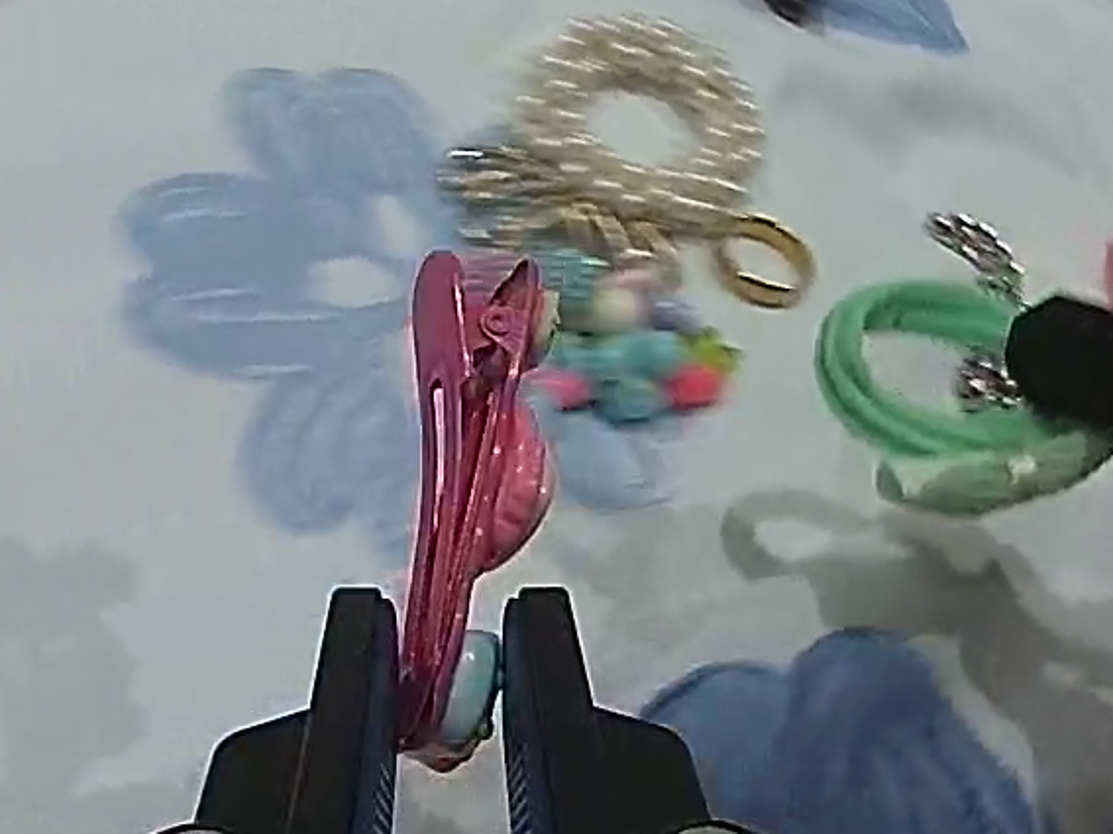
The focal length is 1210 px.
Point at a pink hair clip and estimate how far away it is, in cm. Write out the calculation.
Pixel: (481, 326)
Opposite edges: (418, 510), (543, 514)
Apparent span = √((543 - 418)² + (514 - 510)²) = 125 px
Real span ≈ 1.4 cm
Depth = focal length · real span / apparent span = 1210 · 1.4 / 125 = 13.6 cm
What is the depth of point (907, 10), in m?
0.34
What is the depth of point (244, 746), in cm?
9.6
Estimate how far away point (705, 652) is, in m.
0.19
